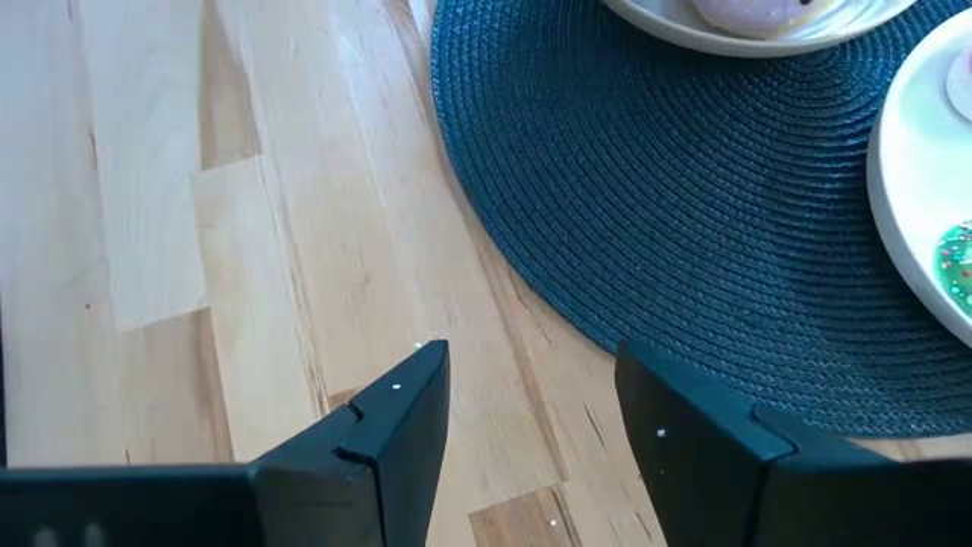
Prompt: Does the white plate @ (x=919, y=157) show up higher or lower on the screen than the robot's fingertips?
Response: higher

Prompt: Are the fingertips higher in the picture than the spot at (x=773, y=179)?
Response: no

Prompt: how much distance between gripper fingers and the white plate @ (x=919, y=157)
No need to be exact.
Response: 23 cm

